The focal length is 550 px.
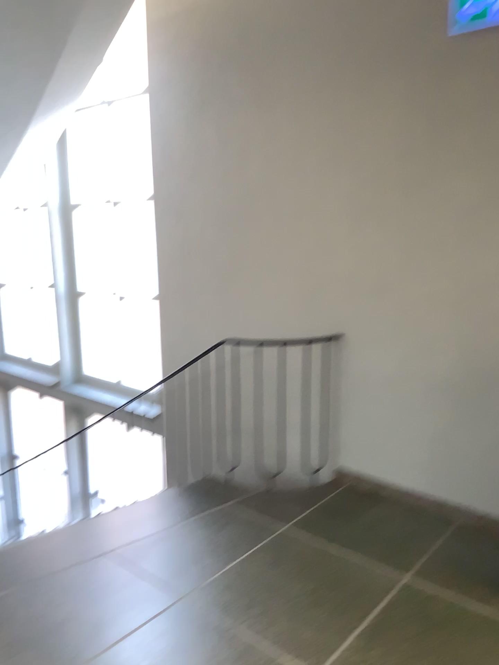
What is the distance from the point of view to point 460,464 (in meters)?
2.97

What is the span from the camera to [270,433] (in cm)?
386

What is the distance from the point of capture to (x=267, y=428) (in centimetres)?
386

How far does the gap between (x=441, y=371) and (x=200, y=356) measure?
1.87 meters

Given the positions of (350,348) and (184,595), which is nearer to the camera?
(184,595)

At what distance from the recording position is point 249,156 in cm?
362

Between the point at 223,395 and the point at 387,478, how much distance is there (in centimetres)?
136

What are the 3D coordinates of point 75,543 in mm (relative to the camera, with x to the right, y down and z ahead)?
(-868, 1053, 2746)

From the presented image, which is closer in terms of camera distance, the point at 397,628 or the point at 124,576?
the point at 397,628

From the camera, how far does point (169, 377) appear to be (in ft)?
14.6

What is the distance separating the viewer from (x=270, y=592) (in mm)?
2361

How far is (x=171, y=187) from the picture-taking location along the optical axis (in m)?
4.16

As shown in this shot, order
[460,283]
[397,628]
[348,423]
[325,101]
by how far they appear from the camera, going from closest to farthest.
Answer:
[397,628] → [460,283] → [325,101] → [348,423]

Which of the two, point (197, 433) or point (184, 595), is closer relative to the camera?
point (184, 595)

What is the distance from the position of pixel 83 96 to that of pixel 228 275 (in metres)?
1.82

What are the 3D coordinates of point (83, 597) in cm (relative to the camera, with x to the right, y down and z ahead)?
(-71, 113, 234)

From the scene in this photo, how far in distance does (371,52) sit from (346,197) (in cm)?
76

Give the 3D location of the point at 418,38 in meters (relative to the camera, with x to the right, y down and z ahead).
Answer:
(0.84, -1.47, 2.79)

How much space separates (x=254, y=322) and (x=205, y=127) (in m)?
1.39

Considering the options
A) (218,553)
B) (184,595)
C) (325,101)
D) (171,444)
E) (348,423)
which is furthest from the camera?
(171,444)

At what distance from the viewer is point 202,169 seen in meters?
3.91

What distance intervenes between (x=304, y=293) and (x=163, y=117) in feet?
5.82

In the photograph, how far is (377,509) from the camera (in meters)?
3.05
